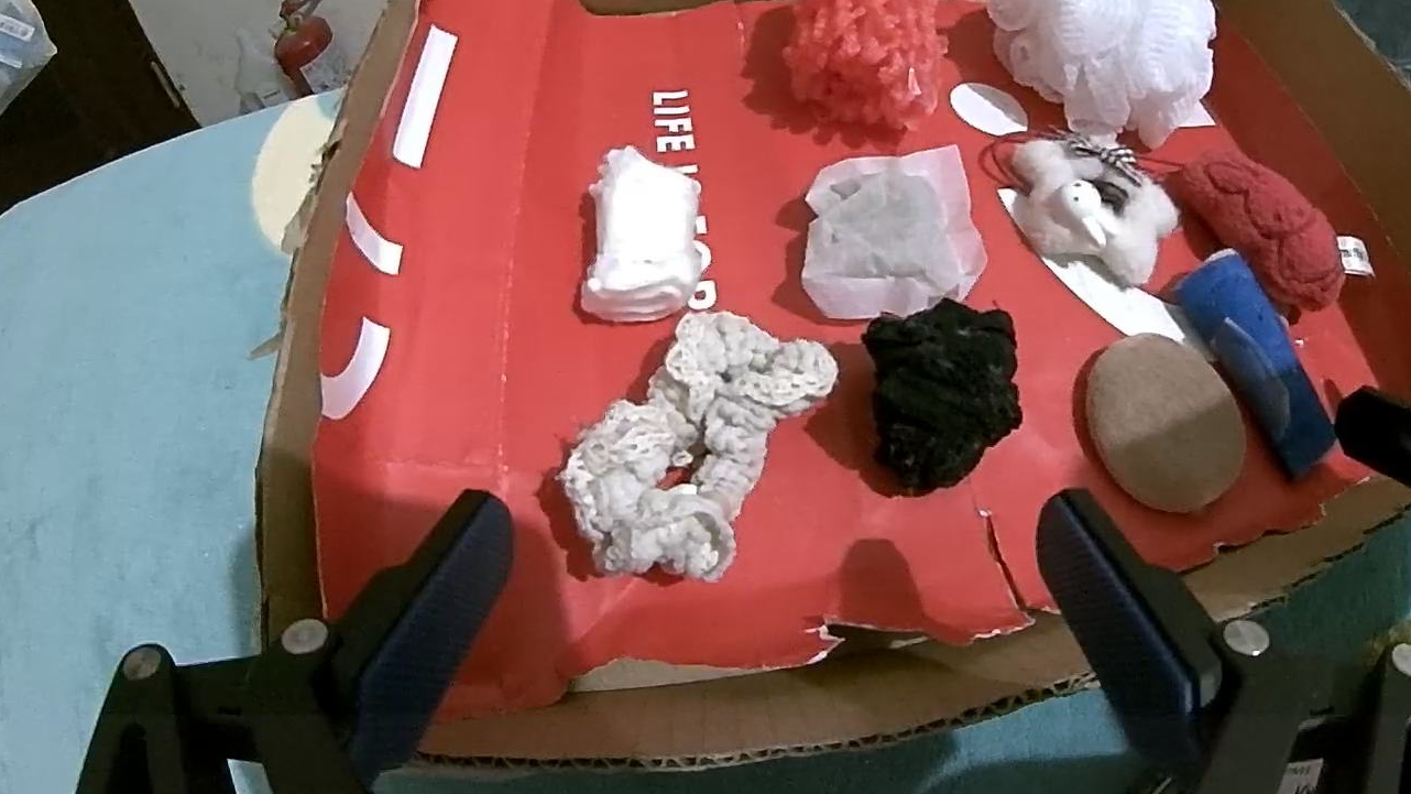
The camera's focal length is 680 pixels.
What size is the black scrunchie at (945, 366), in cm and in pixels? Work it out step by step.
Physical size ≈ 4.1 cm
Opposite edges: (935, 305), (955, 482)
Apparent size = sqrt((955 - 935)^2 + (482 - 305)^2) = 178 px
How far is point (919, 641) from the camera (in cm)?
13.1
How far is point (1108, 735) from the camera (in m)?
0.127
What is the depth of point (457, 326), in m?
0.153
